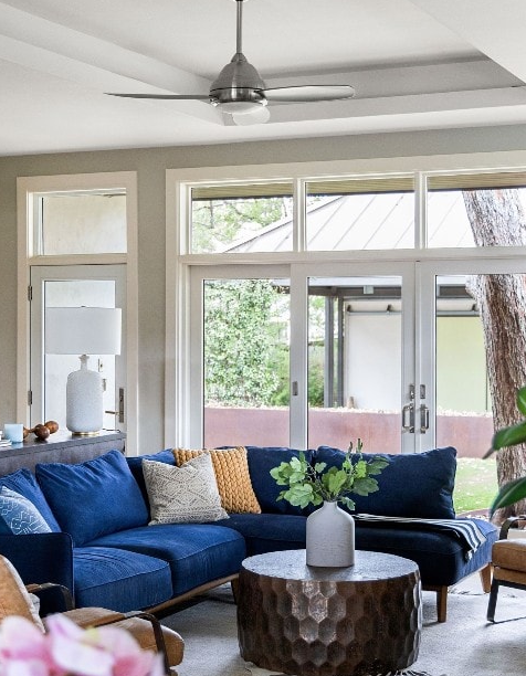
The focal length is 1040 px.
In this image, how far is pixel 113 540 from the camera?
17.3ft

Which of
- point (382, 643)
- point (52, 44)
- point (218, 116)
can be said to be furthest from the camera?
point (218, 116)

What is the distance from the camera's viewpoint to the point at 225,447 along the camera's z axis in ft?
21.8

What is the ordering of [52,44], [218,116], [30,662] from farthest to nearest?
1. [218,116]
2. [52,44]
3. [30,662]

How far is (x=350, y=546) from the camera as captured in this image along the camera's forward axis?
15.3 ft

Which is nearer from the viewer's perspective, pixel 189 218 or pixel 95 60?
pixel 95 60

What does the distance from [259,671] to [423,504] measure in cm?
185

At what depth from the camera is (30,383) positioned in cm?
835

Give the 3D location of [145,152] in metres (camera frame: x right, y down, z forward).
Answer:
(-0.90, -1.41, 7.94)

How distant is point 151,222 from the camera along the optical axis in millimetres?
7930

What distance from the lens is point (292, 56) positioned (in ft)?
20.6

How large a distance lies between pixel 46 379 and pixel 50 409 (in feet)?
0.79

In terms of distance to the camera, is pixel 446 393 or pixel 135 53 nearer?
pixel 135 53

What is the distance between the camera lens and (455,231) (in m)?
7.18

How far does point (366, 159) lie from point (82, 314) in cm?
235

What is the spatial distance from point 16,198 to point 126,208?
100 cm

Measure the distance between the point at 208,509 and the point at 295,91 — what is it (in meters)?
2.43

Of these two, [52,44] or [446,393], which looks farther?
[446,393]

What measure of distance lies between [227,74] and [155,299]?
11.2 feet

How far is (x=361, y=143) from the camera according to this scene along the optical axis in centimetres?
735

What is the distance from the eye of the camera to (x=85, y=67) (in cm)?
558

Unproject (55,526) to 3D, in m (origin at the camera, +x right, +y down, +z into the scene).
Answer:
(-1.00, 0.91, 5.00)

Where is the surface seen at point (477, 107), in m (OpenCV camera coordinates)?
(1.30, -1.40, 6.35)
